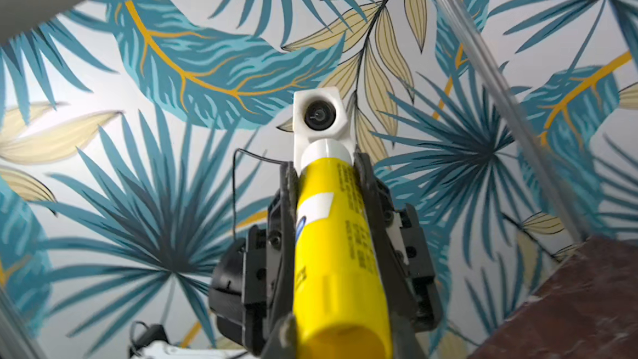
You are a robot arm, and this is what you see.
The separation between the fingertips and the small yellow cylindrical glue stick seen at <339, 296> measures 0.014 meters.
